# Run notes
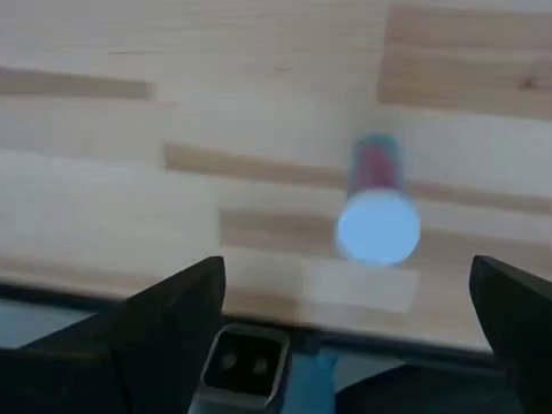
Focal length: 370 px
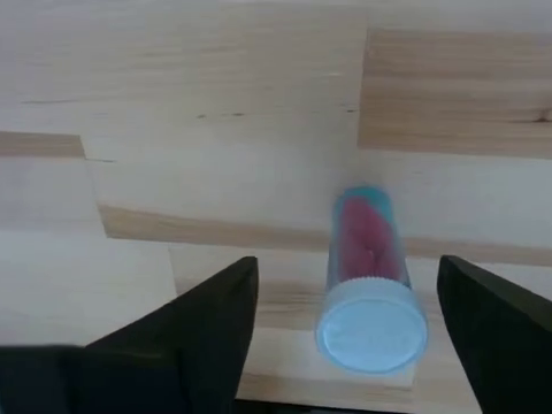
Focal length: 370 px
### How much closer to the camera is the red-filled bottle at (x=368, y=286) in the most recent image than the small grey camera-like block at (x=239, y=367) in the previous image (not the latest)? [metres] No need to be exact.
0.12m

